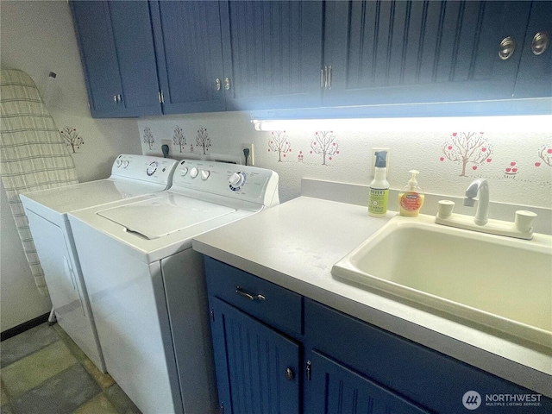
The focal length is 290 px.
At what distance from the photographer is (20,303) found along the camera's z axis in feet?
6.66

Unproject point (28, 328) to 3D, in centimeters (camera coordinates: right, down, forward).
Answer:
(-178, 87, 209)

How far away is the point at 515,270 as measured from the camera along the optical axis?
899 millimetres

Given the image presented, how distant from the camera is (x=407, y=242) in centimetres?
108

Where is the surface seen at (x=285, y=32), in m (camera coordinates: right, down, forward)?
(0.03, -0.61, 1.02)

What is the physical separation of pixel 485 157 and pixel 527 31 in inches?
18.2

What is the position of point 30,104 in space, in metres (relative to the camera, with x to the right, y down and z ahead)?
(-1.53, -0.64, 1.81)

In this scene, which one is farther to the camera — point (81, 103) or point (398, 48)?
point (81, 103)

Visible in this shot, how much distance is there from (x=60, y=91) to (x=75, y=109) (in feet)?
0.43

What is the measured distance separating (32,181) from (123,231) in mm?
1235

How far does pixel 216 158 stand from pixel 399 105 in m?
1.24

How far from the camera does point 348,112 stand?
1.04 meters

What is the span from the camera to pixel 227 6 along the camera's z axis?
3.78ft

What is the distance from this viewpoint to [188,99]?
144 cm

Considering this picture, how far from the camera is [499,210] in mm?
1010

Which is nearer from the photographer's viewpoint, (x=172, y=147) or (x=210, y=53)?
(x=210, y=53)

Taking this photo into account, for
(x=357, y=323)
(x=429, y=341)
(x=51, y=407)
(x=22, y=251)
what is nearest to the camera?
(x=429, y=341)

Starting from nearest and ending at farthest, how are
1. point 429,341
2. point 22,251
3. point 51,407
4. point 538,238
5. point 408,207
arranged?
point 429,341 → point 538,238 → point 408,207 → point 51,407 → point 22,251

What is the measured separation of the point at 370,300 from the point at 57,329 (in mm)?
2392

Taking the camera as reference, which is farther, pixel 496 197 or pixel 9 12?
pixel 9 12

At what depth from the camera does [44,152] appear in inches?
74.5

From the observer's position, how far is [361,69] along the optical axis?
878mm

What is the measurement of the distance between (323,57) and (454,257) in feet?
2.65
